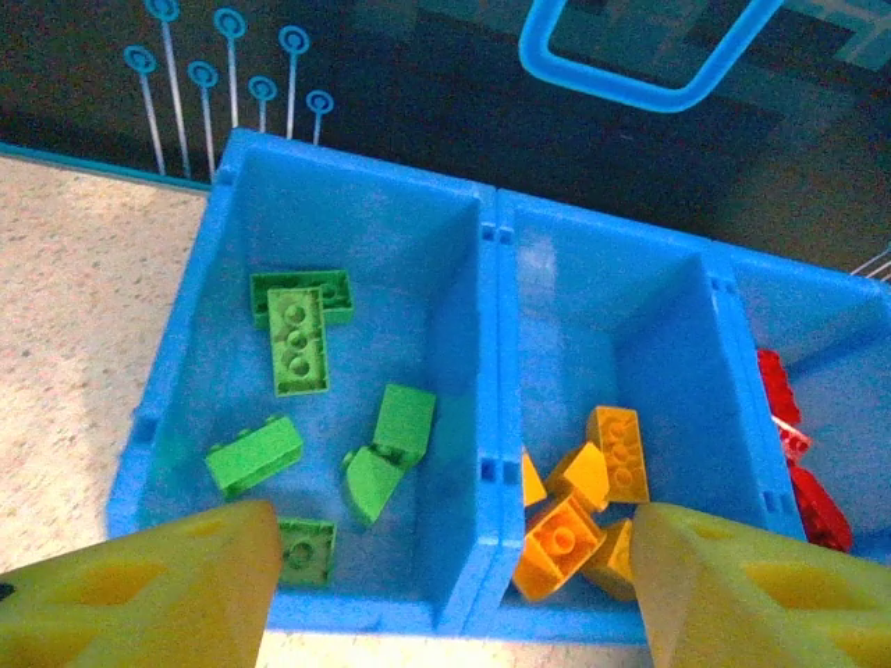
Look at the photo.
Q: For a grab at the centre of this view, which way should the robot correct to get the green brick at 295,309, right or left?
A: left
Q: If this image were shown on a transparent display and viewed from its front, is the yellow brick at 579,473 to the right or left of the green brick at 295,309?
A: right
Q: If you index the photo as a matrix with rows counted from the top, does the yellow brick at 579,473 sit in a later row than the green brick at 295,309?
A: yes
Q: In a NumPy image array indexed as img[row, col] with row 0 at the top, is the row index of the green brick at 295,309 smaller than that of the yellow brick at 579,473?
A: yes
